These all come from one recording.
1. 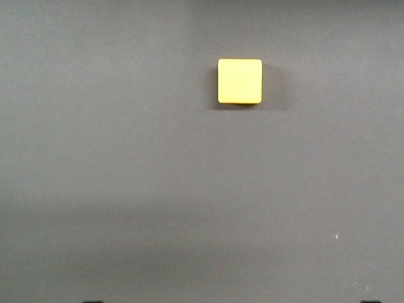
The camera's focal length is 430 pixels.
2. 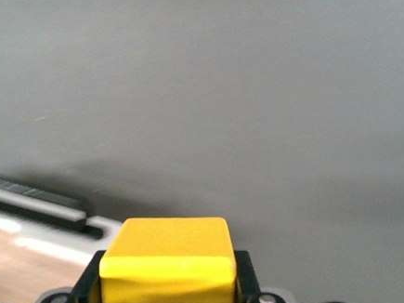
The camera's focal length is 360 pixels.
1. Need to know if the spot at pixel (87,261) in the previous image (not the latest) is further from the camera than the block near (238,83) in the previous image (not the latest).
Yes.
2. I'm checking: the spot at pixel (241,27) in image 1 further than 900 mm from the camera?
No.
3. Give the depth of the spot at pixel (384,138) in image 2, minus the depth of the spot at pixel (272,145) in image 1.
-91 mm.
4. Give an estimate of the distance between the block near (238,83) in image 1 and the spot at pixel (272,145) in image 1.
99 mm.
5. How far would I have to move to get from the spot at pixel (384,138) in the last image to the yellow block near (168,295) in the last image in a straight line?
424 mm.
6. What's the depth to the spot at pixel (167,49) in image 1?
559 mm.
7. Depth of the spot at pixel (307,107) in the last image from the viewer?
463 mm.
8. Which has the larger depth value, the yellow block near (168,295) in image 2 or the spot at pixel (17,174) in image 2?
The spot at pixel (17,174) in image 2.
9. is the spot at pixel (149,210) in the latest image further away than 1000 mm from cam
No.
